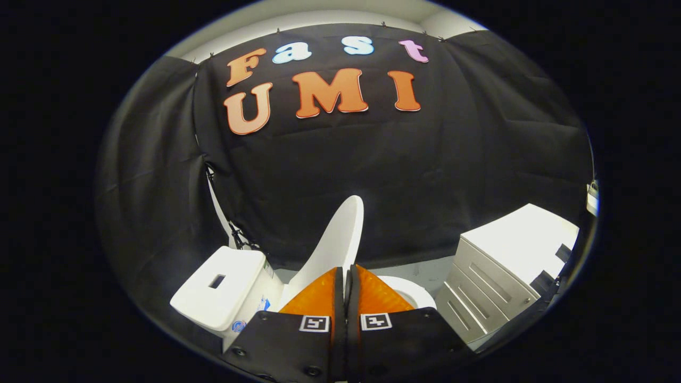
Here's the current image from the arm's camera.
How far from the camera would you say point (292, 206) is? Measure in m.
0.999m
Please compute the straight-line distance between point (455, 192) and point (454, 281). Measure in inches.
29.3in
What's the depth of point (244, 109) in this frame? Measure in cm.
75.9cm
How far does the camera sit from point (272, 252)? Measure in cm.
114.5cm
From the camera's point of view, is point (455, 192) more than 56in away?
no
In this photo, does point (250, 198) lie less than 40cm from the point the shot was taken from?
no
